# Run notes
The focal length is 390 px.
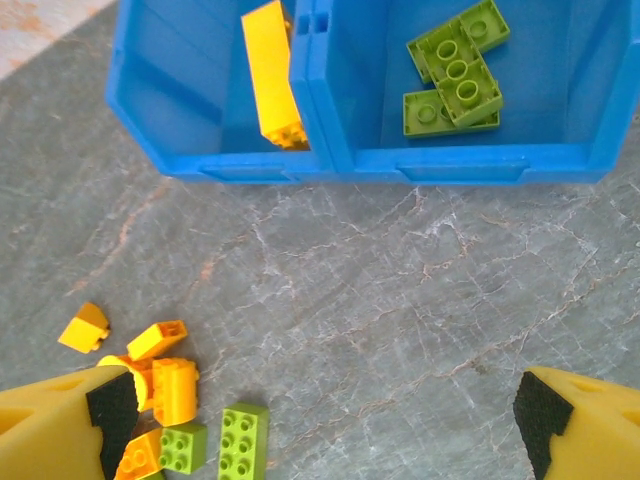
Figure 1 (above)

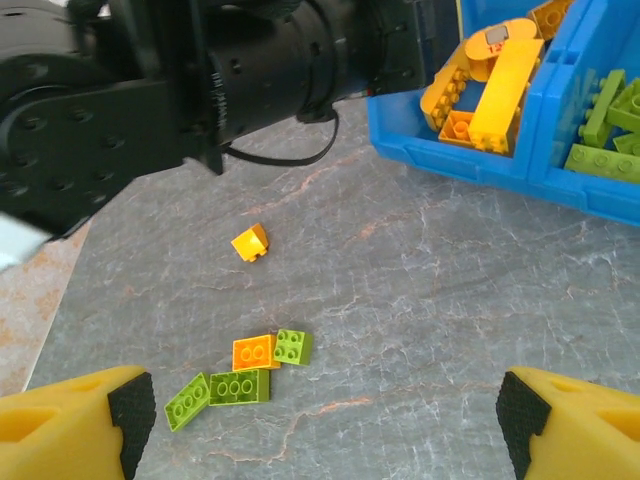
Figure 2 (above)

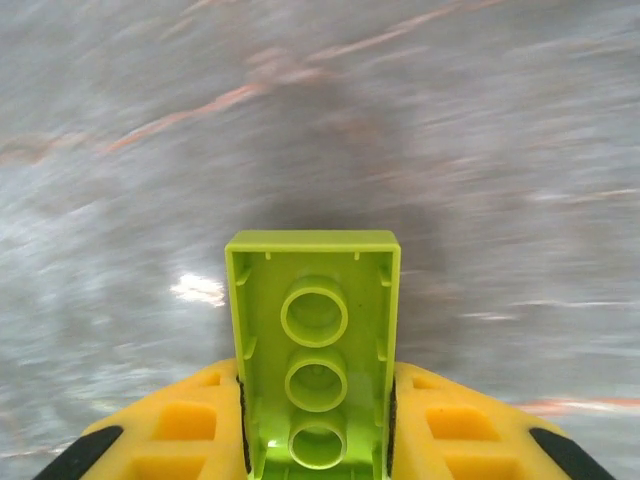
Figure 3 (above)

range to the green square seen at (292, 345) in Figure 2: 39.0 centimetres
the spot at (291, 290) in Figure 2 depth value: 43.8 centimetres
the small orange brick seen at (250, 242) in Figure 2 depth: 46.3 centimetres
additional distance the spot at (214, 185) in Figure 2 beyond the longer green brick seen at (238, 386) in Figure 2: 17.0 centimetres
